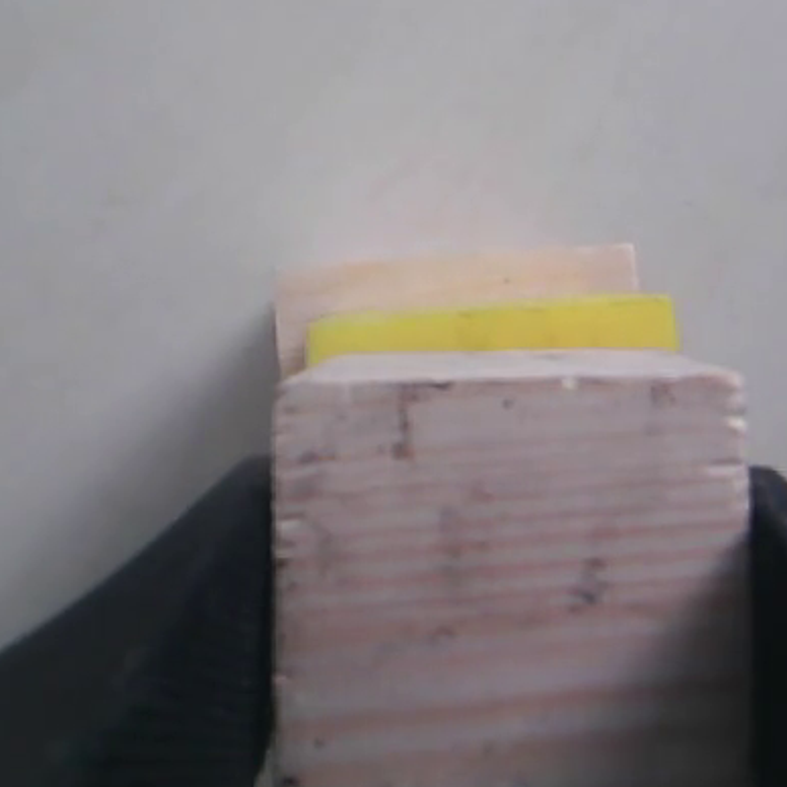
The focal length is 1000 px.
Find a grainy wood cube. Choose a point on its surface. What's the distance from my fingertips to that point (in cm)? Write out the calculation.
Where the fingertips would meet: at (523, 535), depth ≈ 12.0 cm
Grainy wood cube: at (510, 536), depth ≈ 10.1 cm
Ahead = object depth − fingertip depth = 10.1 − 12.0 = -1.9 cm
Right of the fingertips ≈ -0.2 cm
Down from the fingertips ≈ -0.5 cm
Distance = √(ahead² + right² + down²) = √((-1.9)² + (-0.2)² + (-0.5)²) = 2.0 cm
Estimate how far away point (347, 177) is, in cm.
29.5
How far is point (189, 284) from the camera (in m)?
0.288
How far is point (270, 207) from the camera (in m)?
0.291
